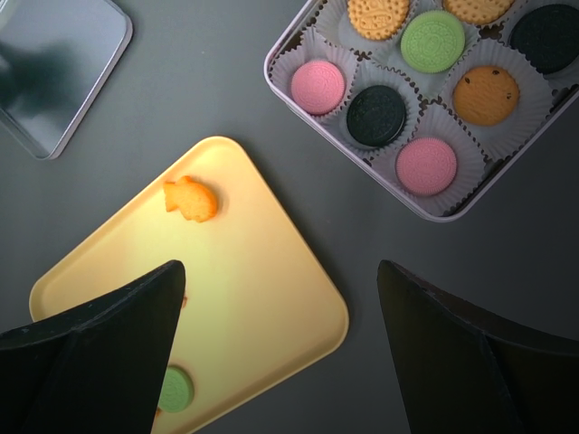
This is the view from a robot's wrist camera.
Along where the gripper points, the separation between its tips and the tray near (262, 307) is 7 centimetres.
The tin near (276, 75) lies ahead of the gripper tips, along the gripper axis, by 18 centimetres.
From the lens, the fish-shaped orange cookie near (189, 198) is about 33 centimetres away.
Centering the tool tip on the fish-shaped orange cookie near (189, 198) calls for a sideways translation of 9 centimetres to the left.
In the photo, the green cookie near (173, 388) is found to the left of the gripper.
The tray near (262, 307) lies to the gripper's left.
